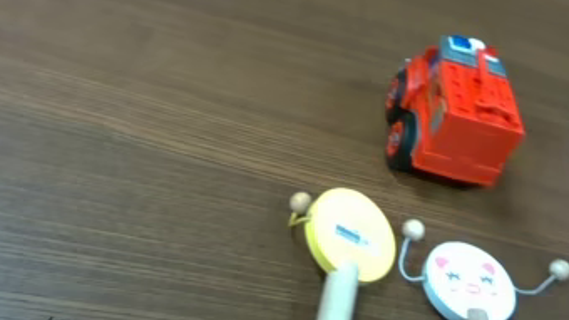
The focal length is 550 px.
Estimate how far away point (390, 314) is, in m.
0.27
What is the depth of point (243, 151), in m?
0.31
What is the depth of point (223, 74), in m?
0.34
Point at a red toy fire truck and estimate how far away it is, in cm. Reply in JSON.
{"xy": [454, 121], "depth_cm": 28.4}
